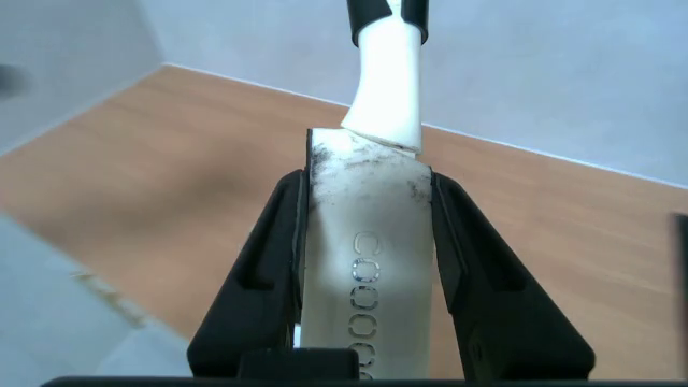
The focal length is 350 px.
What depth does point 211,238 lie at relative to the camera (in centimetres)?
58.7

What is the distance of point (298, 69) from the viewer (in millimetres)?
818

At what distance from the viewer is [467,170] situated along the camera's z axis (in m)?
0.646

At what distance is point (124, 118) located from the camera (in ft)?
2.956

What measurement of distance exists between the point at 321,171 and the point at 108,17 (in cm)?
102.7

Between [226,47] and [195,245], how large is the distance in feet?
1.808

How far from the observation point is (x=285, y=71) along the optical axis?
0.844 meters

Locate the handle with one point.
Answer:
[388,80]

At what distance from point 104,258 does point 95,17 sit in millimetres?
637

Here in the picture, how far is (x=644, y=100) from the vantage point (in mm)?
531

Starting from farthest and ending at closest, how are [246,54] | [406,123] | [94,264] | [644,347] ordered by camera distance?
[246,54] → [94,264] → [644,347] → [406,123]

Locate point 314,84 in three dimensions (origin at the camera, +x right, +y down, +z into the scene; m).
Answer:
(-0.067, -0.251, 0.825)

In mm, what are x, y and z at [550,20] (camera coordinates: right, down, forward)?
(310, -254, 521)

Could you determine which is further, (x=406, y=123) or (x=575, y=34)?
(x=575, y=34)

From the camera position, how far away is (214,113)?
874mm

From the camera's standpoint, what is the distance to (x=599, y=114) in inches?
22.58

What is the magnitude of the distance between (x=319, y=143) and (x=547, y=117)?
0.611 metres
